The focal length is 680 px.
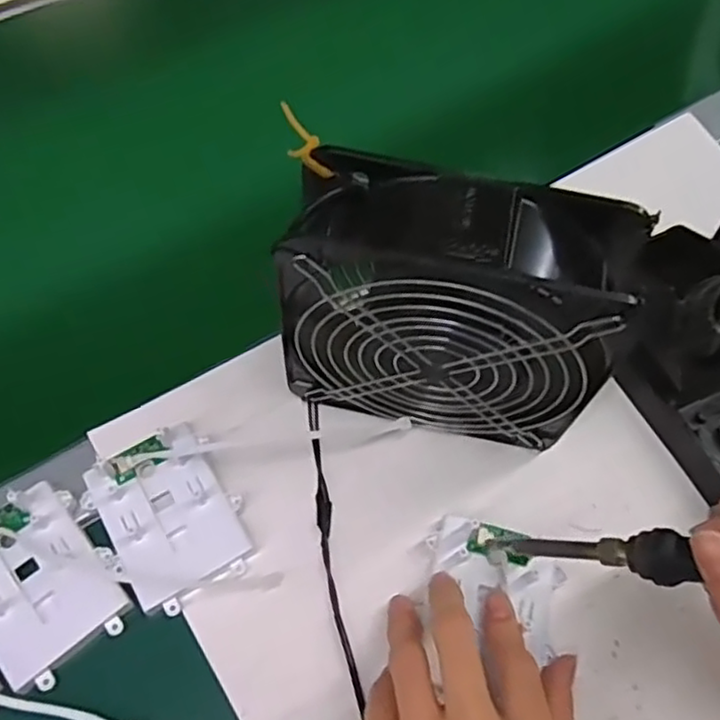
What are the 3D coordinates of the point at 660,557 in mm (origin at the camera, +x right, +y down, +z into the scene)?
(123, 81, 277)

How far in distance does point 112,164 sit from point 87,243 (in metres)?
0.092

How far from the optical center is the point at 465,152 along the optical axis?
1.122 meters

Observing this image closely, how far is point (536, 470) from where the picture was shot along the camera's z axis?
37.5cm

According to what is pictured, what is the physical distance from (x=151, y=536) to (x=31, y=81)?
0.525m

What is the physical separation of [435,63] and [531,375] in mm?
889

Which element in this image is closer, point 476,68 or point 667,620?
point 667,620

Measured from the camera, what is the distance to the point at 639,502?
0.370 meters

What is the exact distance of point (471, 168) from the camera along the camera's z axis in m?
1.133

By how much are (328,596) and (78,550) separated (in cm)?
12.6

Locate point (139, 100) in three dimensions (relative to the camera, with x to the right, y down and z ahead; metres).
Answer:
(-0.242, -0.284, 0.742)

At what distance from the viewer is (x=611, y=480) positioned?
376 mm

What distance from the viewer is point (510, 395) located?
1.058 ft

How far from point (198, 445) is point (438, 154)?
2.904 ft

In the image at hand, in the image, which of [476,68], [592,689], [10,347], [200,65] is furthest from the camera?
[476,68]

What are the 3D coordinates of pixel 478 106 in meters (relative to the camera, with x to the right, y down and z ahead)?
(0.190, -0.406, 1.083)

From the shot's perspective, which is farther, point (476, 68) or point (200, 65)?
point (476, 68)

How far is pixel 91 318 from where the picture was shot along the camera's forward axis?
2.292ft

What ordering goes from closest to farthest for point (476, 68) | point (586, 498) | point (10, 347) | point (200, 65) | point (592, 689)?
point (592, 689) < point (586, 498) < point (10, 347) < point (200, 65) < point (476, 68)

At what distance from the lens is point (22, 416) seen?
636 millimetres

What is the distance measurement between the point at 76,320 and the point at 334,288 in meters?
0.494

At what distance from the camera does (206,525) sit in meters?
0.344
